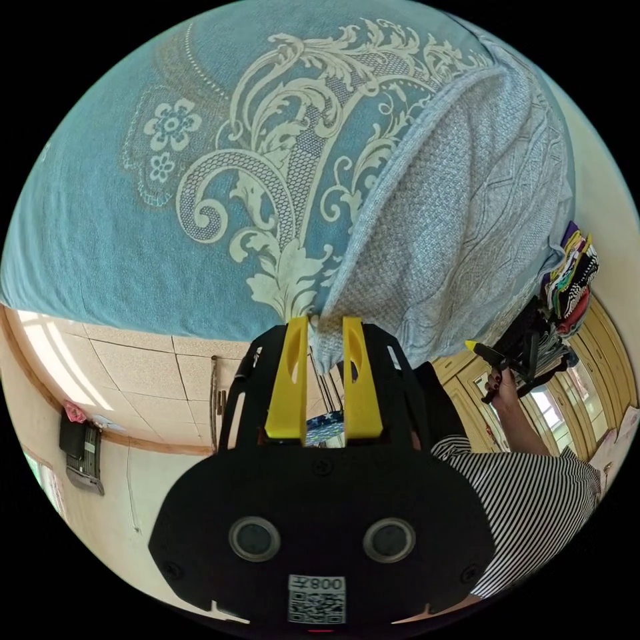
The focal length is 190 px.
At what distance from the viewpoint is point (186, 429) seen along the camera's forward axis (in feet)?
4.753

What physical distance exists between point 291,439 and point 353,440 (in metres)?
0.023

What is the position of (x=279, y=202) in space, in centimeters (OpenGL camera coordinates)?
(-3.0, 8.2, -10.8)

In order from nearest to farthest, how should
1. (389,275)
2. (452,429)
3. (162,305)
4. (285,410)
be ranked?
(285,410), (162,305), (389,275), (452,429)

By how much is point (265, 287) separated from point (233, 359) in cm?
93.4

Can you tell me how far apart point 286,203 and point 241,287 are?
0.073 meters

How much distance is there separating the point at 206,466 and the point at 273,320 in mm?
139

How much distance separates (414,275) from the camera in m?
0.174

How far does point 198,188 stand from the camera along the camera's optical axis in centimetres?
8.2

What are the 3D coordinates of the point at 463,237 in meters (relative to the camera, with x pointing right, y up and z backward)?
(0.163, 0.101, -0.167)

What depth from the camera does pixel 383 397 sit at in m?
0.073

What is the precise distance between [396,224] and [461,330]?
0.321 meters

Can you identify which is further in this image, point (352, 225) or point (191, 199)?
point (352, 225)

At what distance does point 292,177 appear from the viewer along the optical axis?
9.9cm

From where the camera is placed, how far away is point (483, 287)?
25.9 centimetres

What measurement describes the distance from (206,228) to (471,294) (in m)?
0.364

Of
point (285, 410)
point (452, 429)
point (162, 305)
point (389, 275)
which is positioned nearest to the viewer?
point (285, 410)

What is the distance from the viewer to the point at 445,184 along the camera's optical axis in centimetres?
11.4

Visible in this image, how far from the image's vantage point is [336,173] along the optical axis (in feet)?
0.340

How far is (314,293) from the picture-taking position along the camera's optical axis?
17.0cm

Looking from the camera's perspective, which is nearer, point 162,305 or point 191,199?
point 191,199

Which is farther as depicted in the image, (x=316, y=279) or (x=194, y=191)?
(x=316, y=279)

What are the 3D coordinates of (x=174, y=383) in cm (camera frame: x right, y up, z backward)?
(-94.6, -37.0, -92.6)
